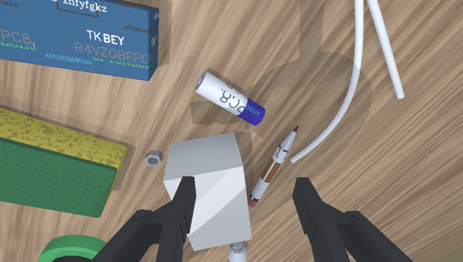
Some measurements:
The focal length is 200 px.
| gripper tip distance to the bulb located at 237,252 | 0.256m |
| distance from fingertips to the nut located at 152,161 | 0.142m |
| the box located at 212,188 offset from fingertips | 0.026m left / 0.046m down / 0.041m forward |
| sideways move to the box located at 82,35 | 0.102m left |
